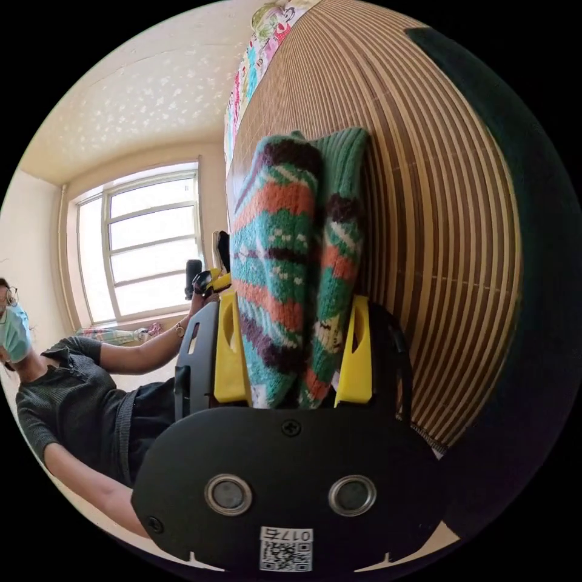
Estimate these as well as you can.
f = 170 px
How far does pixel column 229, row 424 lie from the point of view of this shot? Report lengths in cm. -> 4
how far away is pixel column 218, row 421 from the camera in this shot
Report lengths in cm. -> 4
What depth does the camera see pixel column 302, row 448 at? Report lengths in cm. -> 4
